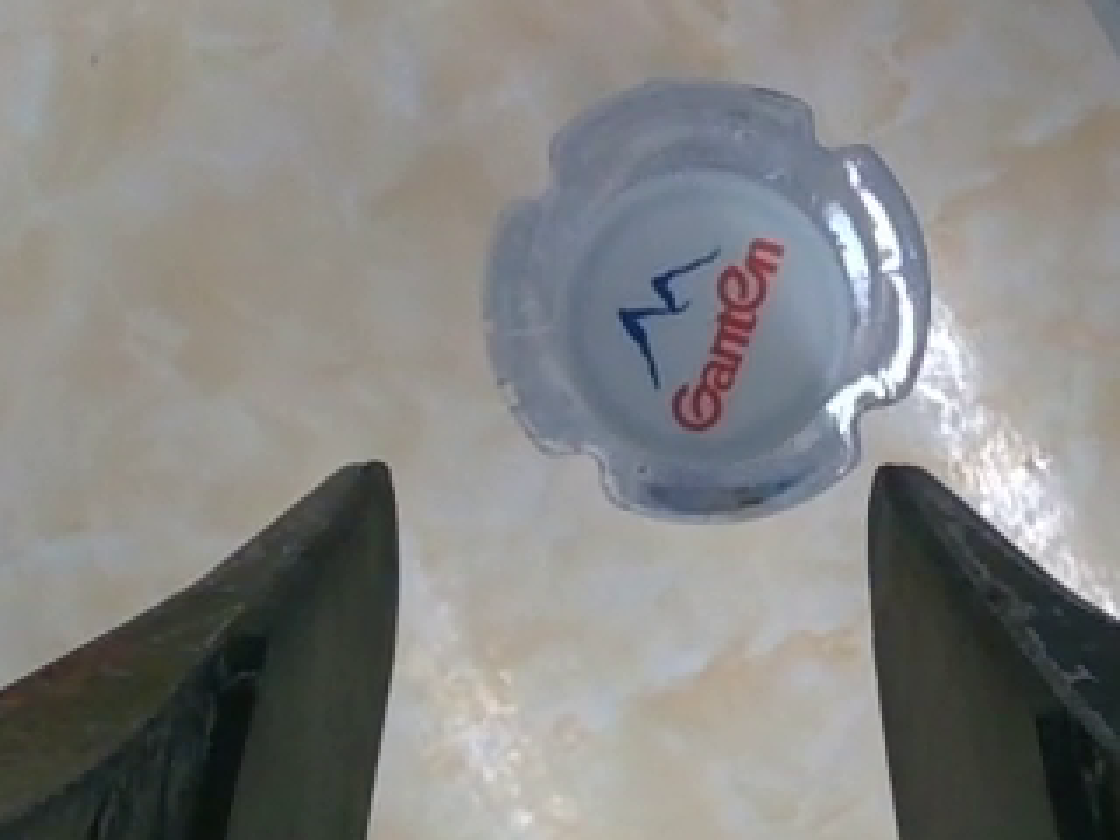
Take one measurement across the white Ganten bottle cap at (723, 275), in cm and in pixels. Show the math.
Real size ≈ 4.1 cm
Edges: (599, 458), (816, 140)
Size in the image = √((816 - 599)² + (458 - 140)²) = 385 px
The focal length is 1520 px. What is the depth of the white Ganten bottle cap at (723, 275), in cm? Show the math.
Distance = focal length × real size / size in the image = 1520 × 4.1 / 385 = 16.2 cm
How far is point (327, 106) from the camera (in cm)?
34.1
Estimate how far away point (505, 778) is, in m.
0.342
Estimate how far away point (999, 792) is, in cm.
9.5
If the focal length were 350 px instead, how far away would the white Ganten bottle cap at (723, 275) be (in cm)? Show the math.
Distance = focal length × real size / size in the image = 350 × 4.1 / 385 = 3.7 cm
